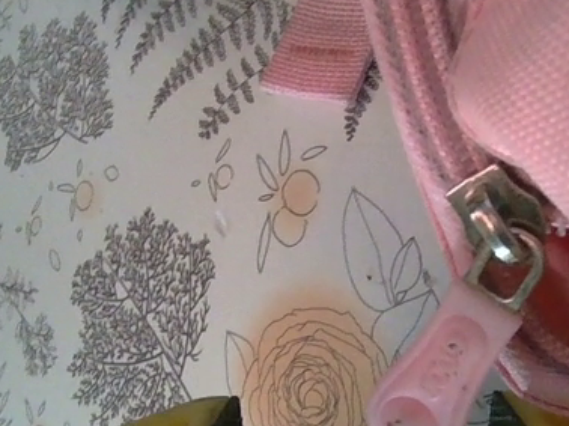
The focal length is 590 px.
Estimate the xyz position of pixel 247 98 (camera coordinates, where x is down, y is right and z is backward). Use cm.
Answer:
(-2.8, -0.9, -14.6)

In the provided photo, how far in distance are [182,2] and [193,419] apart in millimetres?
120

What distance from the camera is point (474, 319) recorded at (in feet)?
0.262

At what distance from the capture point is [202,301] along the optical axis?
0.148m

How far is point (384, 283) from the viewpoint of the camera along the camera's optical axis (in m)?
0.116

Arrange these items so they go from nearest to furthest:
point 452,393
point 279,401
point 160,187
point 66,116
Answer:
point 452,393 < point 279,401 < point 160,187 < point 66,116

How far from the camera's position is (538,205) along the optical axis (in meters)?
0.078

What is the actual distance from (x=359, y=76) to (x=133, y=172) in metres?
0.077

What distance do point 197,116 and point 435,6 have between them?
0.085m

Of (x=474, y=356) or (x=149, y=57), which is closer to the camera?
(x=474, y=356)

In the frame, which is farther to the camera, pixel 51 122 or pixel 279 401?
pixel 51 122

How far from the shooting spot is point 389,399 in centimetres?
8.2

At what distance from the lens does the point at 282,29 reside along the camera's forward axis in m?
0.142

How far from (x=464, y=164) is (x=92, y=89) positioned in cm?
13.8

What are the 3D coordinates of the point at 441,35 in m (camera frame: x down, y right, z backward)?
(-0.026, 0.023, -0.085)

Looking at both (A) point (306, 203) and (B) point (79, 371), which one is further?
(B) point (79, 371)

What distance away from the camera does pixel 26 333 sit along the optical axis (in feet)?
0.638

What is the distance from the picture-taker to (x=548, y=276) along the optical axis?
0.084 meters

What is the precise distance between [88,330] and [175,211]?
46 millimetres

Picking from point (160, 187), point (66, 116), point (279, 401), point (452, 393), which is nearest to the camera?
point (452, 393)

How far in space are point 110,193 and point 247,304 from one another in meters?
0.062

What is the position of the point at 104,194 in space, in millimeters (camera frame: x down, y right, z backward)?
(-5, -51, -178)

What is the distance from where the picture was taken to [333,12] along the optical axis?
126 millimetres
